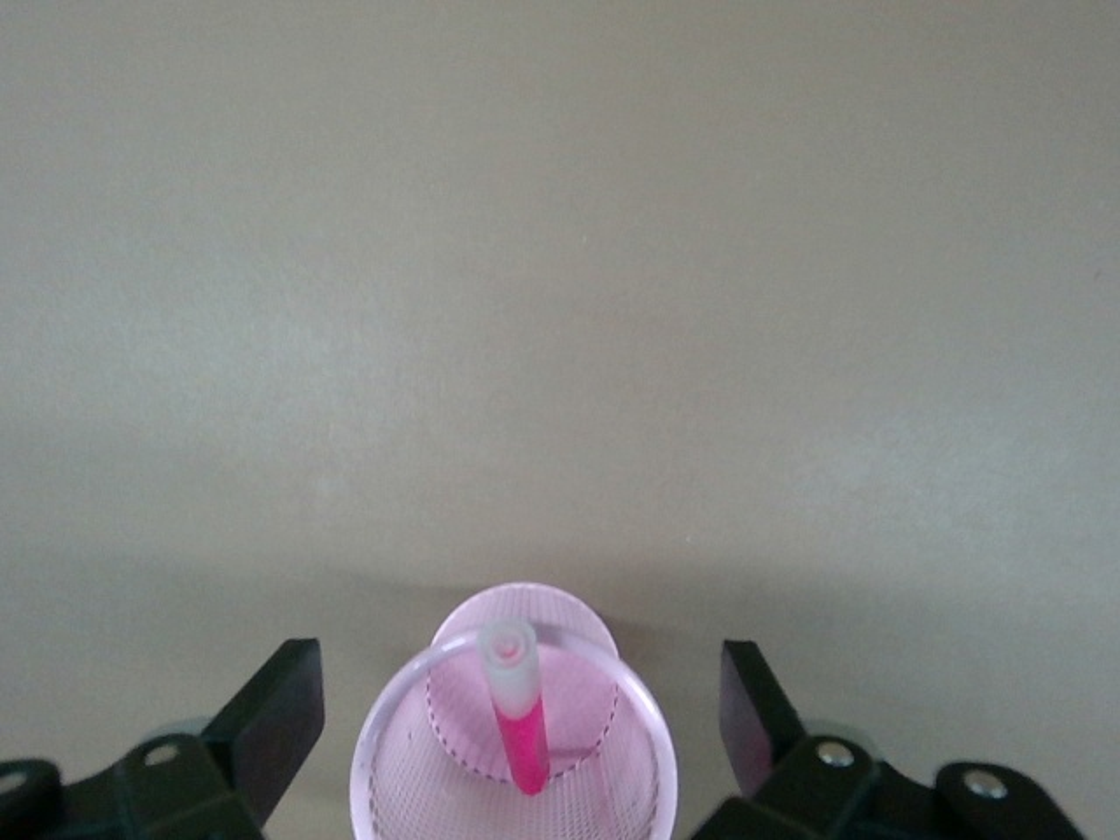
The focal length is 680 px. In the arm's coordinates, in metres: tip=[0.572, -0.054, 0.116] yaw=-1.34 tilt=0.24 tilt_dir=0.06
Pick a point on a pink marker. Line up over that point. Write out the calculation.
Pink marker: pixel (508, 643)
Where the gripper would land: (523, 674)
Offset right in the picture ≈ -0.004 m
Offset up in the picture ≈ 0.008 m
Picture right, in the arm's axes = (cos(yaw), sin(yaw)) = (cos(-1.34), sin(-1.34)) = (0.229, -0.973)
Picture up, in the arm's axes = (-sin(yaw), cos(yaw)) = (0.973, 0.229)
Move = offset right · picture right + offset up · picture up = -0.004 · (0.229, -0.973) + 0.008 · (0.973, 0.229) = (0.007, 0.006) m
Target = tip + move = (0.572, -0.054) + (0.007, 0.006) = (0.579, -0.048) m
Distance to move = √(0.007² + 0.006²) = 0.009 m
Already lined up (within 0.02 m)? 0.009 < 0.02, so yes
